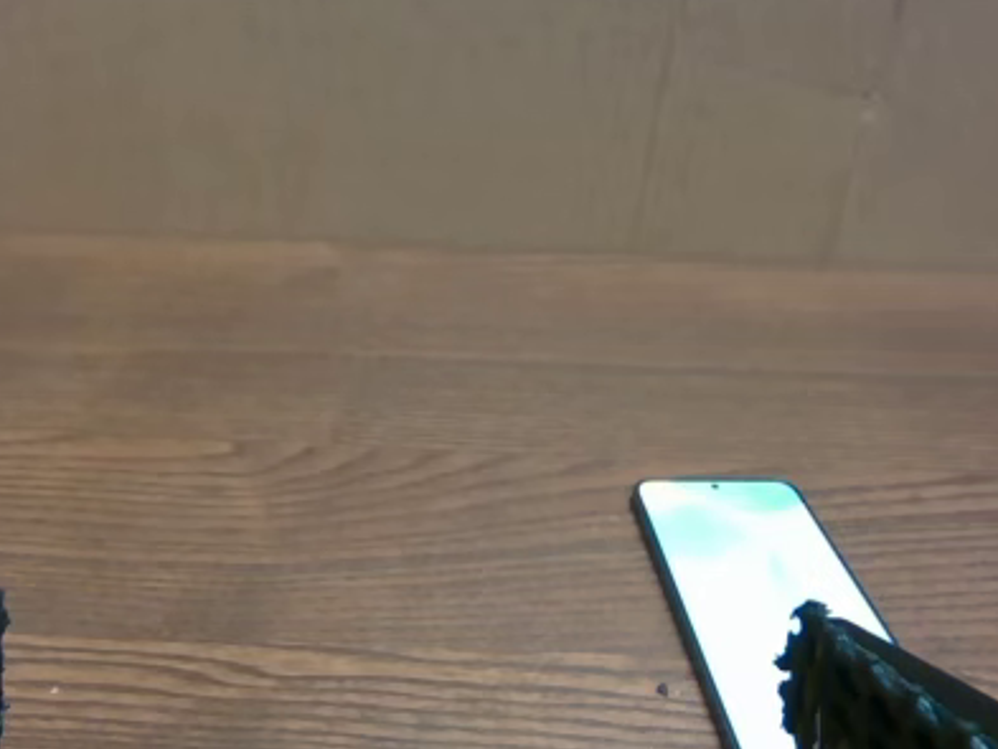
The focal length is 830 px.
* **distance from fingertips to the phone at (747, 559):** 278 millimeters
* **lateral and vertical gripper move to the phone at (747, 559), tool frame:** right 139 millimeters, down 146 millimeters
